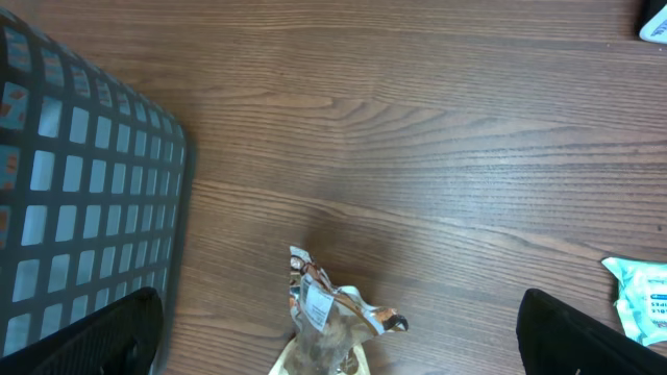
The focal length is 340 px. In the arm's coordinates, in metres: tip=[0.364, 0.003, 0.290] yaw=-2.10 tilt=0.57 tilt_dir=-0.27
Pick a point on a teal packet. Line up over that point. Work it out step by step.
Teal packet: at (640, 305)
Going straight down, the gripper lands at: (376, 241)
Offset right in the image: about 0.260 m
Offset up in the image: about -0.059 m
Image right, in the arm's axes = (cos(yaw), sin(yaw)) = (cos(-2.10), sin(-2.10)) = (-0.505, -0.863)
Image up, in the arm's axes = (-sin(yaw), cos(yaw)) = (0.863, -0.505)
Move = offset right * image right + offset up * image up = 0.260 * (-0.505, -0.863) + (-0.059) * (0.863, -0.505) = (-0.182, -0.195) m
Target = tip + move = (0.364, 0.003) + (-0.182, -0.195) = (0.182, -0.192) m
Length of the move = sqrt((-0.182)^2 + (-0.195)^2) = 0.267 m
Lined up before moving (within 0.02 m)? 0.267 >= 0.02, so no
